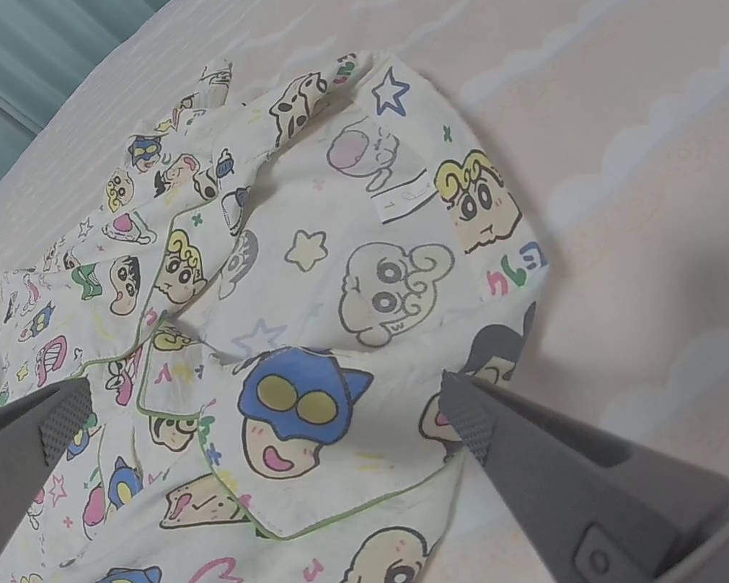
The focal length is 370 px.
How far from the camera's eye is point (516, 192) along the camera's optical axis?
156mm

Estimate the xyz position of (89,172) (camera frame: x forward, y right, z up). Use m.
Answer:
(0.405, -0.379, 0.154)

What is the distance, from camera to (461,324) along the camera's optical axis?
0.126m

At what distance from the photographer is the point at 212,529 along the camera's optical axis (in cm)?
12.6

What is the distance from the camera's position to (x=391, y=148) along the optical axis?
0.574 feet

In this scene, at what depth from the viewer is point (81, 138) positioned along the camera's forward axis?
533 millimetres

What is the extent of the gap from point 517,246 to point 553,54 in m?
0.120

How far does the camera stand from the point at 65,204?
0.401m

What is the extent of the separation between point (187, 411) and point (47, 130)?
4.281 feet

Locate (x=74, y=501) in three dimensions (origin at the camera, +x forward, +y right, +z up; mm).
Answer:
(180, -166, -146)

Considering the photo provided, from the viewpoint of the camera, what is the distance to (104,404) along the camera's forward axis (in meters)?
0.198

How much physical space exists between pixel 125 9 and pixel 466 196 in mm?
1586

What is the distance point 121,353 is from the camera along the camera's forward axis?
0.685 feet

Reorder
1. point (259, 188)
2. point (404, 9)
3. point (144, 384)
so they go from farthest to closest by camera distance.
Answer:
point (404, 9) > point (259, 188) > point (144, 384)

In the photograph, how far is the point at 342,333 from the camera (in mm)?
153

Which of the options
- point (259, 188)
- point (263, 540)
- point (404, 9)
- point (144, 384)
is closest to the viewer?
point (263, 540)

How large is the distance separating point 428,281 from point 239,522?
0.374ft

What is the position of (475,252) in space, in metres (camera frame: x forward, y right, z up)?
(0.142, 0.042, 0.013)

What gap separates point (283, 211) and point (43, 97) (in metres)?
1.753

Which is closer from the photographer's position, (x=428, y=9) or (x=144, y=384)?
(x=144, y=384)

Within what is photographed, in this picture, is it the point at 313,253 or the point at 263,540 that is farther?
the point at 313,253

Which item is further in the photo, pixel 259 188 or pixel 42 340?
pixel 42 340
